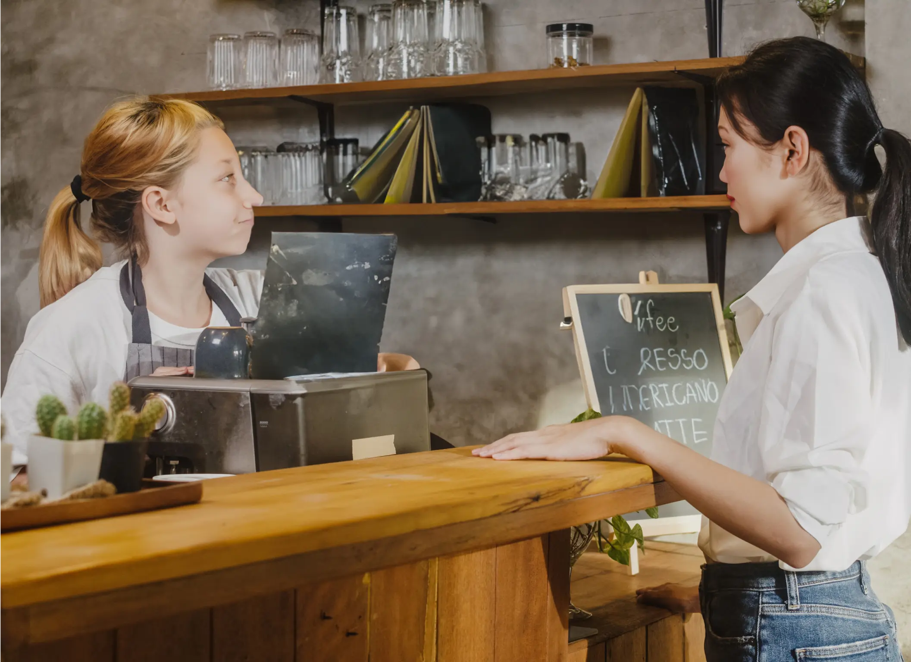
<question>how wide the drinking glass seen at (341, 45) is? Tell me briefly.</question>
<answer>0.07 metres or so.</answer>
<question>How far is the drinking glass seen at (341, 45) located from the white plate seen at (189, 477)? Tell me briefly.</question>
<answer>Around 1.38 metres.</answer>
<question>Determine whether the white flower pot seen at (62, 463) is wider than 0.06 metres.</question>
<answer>yes</answer>
